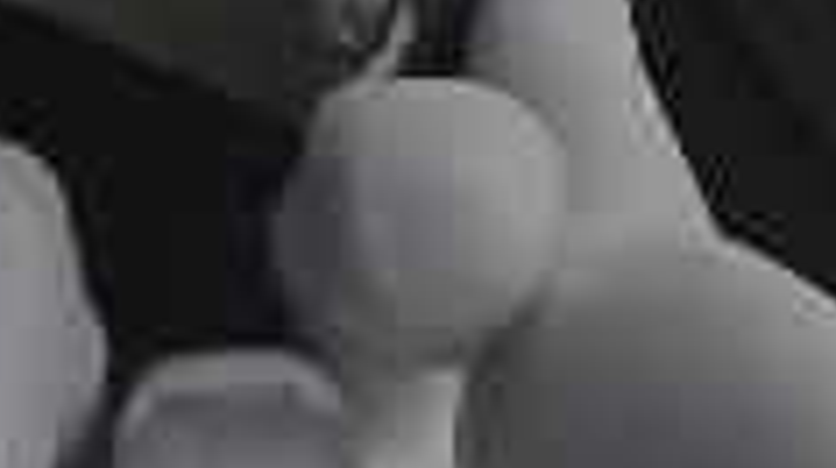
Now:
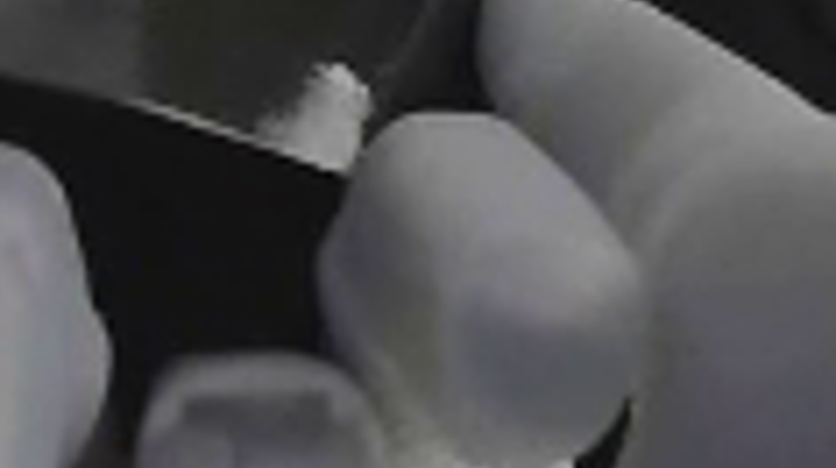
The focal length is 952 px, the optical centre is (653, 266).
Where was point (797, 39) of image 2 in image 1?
out of view
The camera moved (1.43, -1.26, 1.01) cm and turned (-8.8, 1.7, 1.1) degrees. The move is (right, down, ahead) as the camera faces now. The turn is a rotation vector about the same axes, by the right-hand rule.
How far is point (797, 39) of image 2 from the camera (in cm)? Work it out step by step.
Match in image 1: out of view, so can't triangulate
Depth by eye ≈ 113.3 cm
